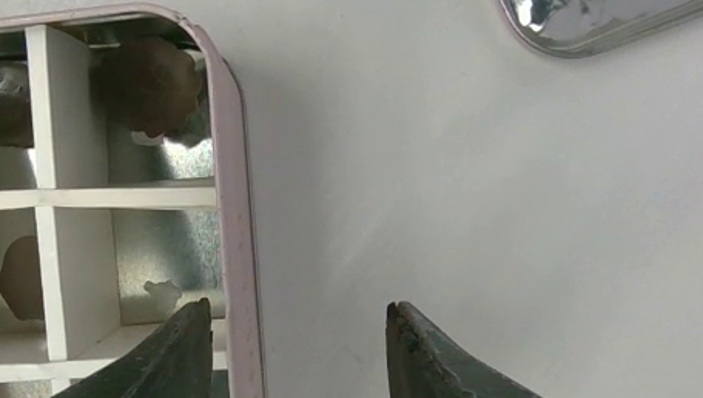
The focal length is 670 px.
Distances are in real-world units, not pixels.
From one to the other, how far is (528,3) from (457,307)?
0.329 ft

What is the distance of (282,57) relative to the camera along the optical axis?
0.717 feet

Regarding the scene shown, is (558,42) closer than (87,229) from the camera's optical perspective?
No

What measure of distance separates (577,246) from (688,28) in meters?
0.08

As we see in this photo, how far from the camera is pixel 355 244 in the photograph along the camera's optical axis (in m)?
0.22

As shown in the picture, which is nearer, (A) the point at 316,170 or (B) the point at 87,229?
(B) the point at 87,229

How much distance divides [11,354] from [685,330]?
8.39 inches

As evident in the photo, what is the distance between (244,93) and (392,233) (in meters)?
0.07

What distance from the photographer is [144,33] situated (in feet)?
0.61

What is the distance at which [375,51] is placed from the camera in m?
0.22

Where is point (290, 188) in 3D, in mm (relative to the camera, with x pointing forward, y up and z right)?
(220, 3, -20)

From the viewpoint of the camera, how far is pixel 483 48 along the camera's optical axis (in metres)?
0.22

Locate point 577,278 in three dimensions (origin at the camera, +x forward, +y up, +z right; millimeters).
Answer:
(226, -27, 75)

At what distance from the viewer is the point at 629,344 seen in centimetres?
22.7

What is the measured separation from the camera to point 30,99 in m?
0.18

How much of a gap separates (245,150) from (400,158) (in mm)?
51

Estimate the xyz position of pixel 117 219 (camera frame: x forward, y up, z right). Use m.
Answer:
(0.215, -0.007, -0.077)

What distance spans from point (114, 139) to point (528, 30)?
0.452 feet

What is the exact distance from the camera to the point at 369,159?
221mm

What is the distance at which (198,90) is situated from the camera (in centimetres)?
19.8
